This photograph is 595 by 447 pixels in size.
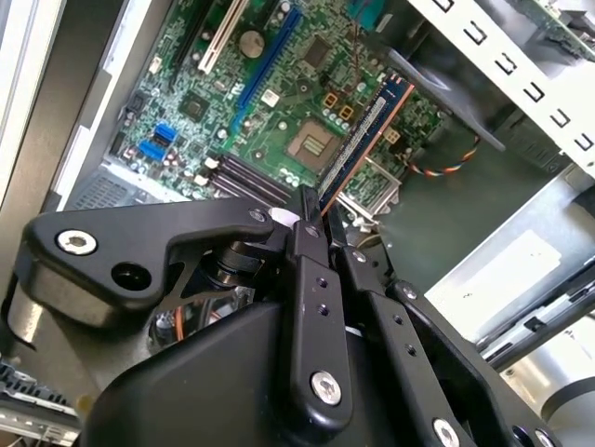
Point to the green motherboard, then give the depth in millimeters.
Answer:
(215, 103), 328 millimeters

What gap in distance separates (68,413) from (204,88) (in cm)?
29.7

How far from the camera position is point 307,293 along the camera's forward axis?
8.5 centimetres

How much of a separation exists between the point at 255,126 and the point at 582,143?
0.803 feet

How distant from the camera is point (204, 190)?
0.37m

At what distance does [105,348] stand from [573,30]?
372 millimetres

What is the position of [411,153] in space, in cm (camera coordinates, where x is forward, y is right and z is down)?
(35.9, 11.2, -6.8)

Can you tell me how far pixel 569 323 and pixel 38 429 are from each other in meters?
0.75

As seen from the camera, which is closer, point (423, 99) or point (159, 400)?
point (159, 400)

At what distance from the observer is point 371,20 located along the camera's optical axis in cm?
29.8

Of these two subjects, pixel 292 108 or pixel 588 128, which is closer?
pixel 588 128

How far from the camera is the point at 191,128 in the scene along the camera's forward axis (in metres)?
0.34

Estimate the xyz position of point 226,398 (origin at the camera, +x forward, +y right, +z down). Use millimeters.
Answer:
(60, -12, 29)

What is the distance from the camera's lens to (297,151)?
352 mm

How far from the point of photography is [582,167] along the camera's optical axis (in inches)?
7.85

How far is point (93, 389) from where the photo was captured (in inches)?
2.46

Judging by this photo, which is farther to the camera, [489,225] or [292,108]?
[292,108]

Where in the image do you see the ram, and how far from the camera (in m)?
(367, 141), 0.133 m

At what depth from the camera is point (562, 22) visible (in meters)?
0.24
